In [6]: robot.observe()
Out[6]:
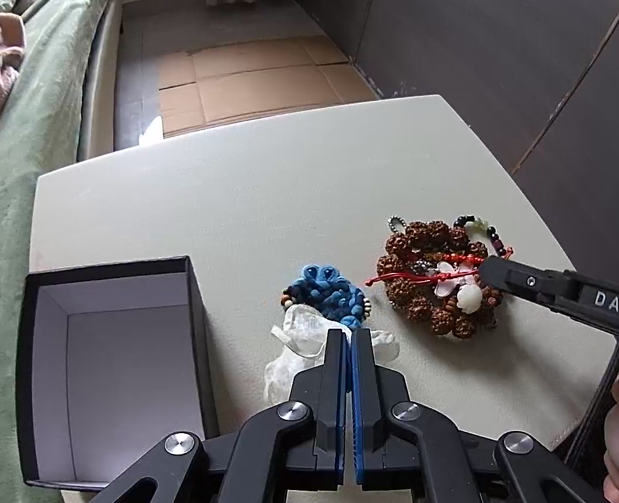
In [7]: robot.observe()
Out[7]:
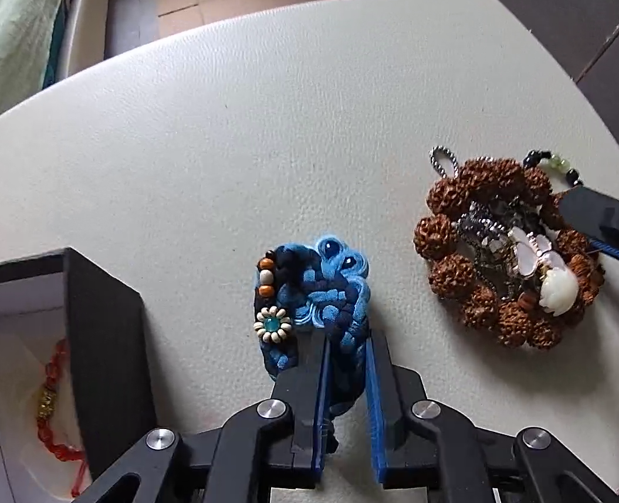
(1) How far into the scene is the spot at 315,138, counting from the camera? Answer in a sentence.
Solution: The range from the camera to the spot at 315,138 is 0.170 m.
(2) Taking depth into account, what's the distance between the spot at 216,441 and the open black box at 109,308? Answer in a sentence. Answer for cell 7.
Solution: The straight-line distance between the spot at 216,441 and the open black box at 109,308 is 0.062 m.
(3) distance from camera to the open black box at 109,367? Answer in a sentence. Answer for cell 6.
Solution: Judging by eye, the open black box at 109,367 is 0.192 m from the camera.
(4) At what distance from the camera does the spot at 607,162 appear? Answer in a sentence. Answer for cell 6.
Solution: The spot at 607,162 lies at roughly 0.458 m from the camera.
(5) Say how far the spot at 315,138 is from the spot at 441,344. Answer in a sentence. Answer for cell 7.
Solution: Going straight from the spot at 315,138 to the spot at 441,344 covers 0.112 m.
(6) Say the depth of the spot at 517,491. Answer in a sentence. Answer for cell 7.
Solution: Measured from the camera, the spot at 517,491 is 0.056 m away.
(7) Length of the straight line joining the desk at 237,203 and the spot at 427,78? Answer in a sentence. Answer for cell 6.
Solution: The segment joining the desk at 237,203 and the spot at 427,78 has a length of 0.812 m.
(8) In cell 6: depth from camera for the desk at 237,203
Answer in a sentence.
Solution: Relative to the camera, the desk at 237,203 sits at a depth of 0.271 m.
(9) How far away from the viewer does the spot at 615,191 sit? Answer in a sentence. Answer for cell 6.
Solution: The camera sees the spot at 615,191 at a depth of 0.457 m.
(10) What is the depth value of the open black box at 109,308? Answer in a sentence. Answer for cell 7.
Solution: The distance between the lens and the open black box at 109,308 is 0.108 m.
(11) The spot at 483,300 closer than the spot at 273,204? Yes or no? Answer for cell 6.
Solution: yes
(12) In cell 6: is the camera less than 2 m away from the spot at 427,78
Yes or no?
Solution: yes
